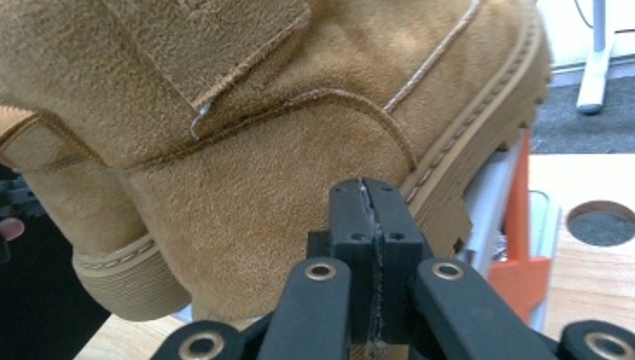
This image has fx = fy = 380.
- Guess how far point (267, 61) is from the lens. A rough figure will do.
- 122 millimetres.
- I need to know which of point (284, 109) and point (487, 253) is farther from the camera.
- Point (487, 253).
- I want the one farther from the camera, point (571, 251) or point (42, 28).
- Point (571, 251).
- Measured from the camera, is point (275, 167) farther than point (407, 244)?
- Yes.
